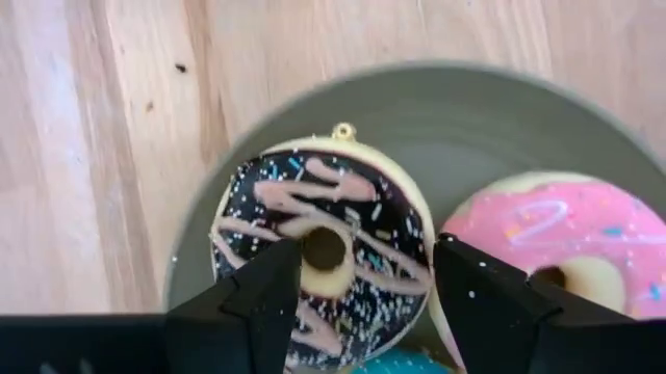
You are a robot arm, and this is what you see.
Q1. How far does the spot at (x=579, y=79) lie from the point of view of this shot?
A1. 13.4cm.

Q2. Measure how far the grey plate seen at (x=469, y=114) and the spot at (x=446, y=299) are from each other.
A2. 7.7cm.

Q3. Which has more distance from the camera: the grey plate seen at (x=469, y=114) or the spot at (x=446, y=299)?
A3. The grey plate seen at (x=469, y=114).

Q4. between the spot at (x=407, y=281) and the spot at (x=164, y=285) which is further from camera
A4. The spot at (x=164, y=285).

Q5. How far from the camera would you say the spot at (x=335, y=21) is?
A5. 14.4cm.

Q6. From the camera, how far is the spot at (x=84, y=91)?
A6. 15.9cm.

